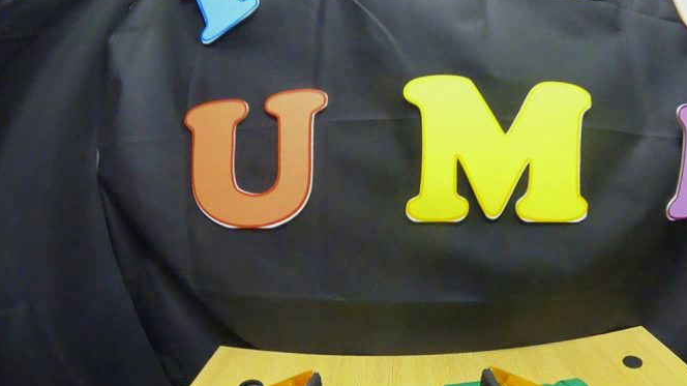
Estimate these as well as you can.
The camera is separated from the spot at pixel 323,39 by 49.8 cm.
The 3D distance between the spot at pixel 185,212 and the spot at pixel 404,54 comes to 49.6 cm.
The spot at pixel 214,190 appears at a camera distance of 56.9 cm.
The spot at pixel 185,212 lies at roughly 58.9 cm from the camera.
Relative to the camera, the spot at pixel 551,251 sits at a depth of 48.1 cm.
